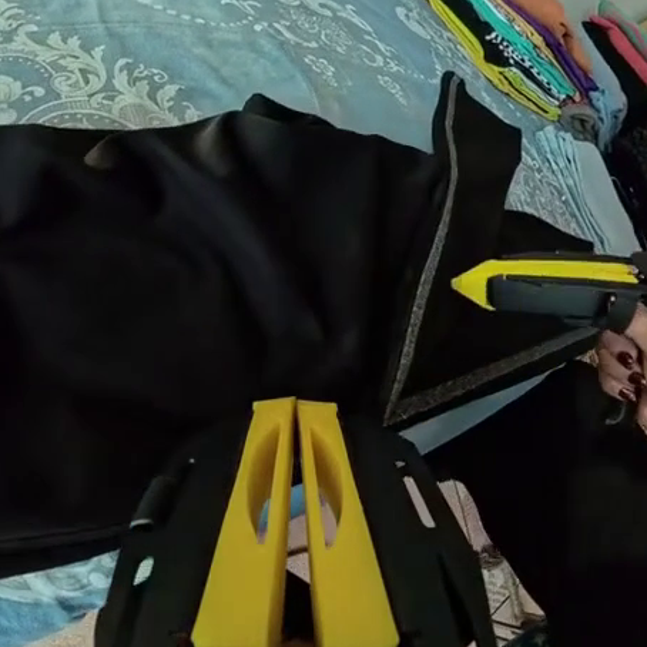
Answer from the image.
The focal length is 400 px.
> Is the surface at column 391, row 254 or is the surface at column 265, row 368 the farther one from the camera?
the surface at column 391, row 254
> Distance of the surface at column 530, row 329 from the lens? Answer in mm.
432 millimeters
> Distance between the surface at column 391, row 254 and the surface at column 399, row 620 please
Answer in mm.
298 millimeters
